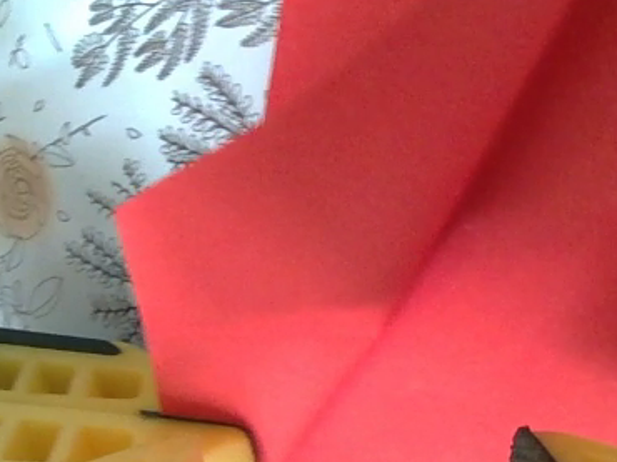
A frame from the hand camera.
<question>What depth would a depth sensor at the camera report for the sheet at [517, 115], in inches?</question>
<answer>4.2 inches</answer>
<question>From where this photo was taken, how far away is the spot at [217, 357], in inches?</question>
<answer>5.0 inches</answer>
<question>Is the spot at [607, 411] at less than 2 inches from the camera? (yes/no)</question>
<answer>no</answer>
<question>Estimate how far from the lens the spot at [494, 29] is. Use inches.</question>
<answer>4.1 inches</answer>
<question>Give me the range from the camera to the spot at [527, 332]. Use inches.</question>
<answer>4.5 inches</answer>
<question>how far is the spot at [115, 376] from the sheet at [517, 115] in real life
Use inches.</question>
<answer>3.9 inches</answer>
